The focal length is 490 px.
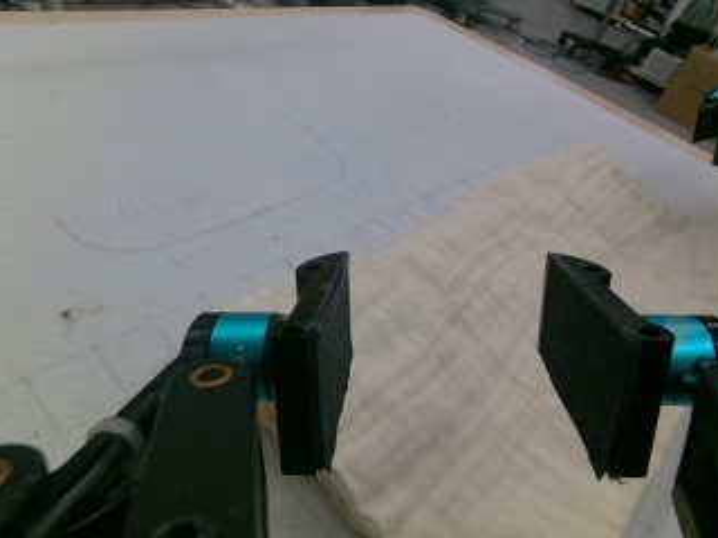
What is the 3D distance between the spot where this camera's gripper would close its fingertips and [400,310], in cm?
9.5

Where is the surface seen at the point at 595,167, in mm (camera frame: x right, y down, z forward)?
(182, -79, 360)

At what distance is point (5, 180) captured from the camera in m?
0.217

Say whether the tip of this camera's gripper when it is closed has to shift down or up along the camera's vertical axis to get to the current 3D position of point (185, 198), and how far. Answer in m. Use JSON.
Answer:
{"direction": "up", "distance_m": 0.040}

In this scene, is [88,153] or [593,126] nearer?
[88,153]

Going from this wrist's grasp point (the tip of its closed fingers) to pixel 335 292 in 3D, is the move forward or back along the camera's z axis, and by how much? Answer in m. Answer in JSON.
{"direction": "back", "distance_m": 0.025}

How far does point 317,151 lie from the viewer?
0.289 metres

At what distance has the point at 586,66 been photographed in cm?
310.2

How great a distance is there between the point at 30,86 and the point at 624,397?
32.1 centimetres

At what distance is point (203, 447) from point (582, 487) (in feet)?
0.505

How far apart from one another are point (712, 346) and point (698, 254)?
281mm

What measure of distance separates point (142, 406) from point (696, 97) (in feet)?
10.823

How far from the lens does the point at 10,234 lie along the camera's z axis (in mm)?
196

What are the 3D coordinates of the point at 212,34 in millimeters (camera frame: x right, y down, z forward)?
(-112, -180, 383)

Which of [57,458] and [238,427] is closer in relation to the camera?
[238,427]

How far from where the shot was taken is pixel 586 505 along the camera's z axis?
6.22 inches

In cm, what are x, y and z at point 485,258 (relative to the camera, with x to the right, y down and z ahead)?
(6.5, -0.5, 24.5)

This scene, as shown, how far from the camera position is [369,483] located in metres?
0.151

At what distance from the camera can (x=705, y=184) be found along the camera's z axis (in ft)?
1.263

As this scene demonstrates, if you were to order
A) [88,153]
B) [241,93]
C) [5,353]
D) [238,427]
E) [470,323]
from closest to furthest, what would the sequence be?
1. [238,427]
2. [5,353]
3. [470,323]
4. [88,153]
5. [241,93]

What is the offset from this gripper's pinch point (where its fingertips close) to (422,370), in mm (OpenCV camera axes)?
(6, 32, 74)

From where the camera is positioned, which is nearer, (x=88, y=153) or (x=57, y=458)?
(x=57, y=458)

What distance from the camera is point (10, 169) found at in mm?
224

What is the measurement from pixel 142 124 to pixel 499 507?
0.828ft

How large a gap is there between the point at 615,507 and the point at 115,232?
0.216m

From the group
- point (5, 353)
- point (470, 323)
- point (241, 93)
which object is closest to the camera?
point (5, 353)

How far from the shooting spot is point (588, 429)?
0.077 m
